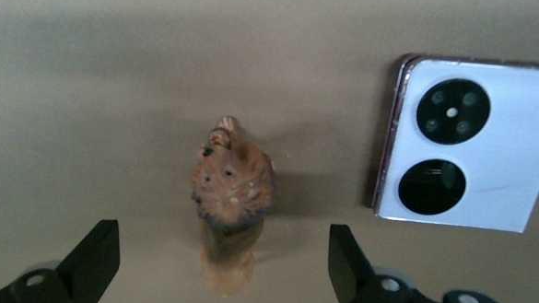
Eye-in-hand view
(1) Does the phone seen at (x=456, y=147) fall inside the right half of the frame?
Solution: yes
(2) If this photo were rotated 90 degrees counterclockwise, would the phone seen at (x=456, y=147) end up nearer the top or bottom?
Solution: top
